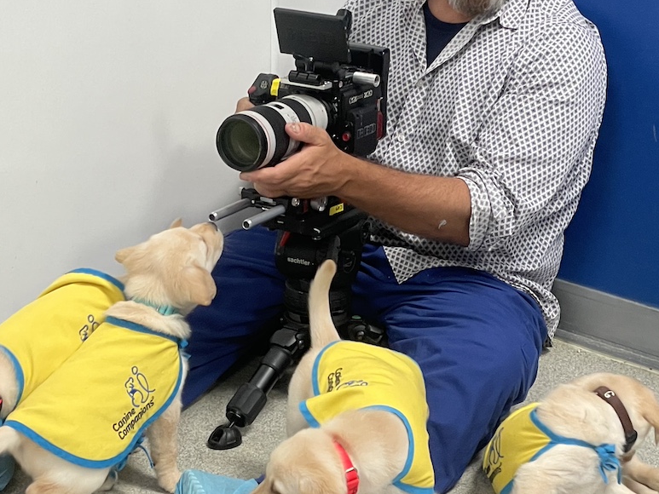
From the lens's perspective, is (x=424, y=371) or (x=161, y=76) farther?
(x=161, y=76)

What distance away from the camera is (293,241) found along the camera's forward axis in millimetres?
2075

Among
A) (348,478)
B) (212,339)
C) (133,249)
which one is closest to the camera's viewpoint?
(348,478)

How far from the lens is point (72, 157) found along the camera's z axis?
7.16 ft

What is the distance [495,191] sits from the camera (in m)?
2.06

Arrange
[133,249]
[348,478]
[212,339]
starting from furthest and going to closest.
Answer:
[212,339]
[133,249]
[348,478]

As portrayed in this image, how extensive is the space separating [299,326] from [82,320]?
0.48 m

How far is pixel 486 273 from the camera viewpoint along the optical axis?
2.19 metres

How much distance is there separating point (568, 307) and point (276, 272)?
0.71 metres

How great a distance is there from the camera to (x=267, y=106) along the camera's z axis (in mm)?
1867

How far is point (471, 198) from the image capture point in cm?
203

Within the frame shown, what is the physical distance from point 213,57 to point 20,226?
1.91 ft

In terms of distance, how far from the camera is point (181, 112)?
2367 mm

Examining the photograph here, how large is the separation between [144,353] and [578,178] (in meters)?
1.04

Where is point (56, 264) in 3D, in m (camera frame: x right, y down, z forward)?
(-0.57, 0.04, 2.23)

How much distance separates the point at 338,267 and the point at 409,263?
188 mm

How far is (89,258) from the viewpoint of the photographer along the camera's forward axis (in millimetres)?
2286

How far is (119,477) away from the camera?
1.91 m

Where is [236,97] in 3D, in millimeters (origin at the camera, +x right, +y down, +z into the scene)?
(-215, -346, 2486)

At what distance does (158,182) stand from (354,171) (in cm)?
60

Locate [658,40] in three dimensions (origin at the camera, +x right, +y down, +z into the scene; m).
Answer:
(0.67, -0.42, 2.22)

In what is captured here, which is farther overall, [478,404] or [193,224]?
[193,224]

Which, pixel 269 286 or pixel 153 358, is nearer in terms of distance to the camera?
pixel 153 358
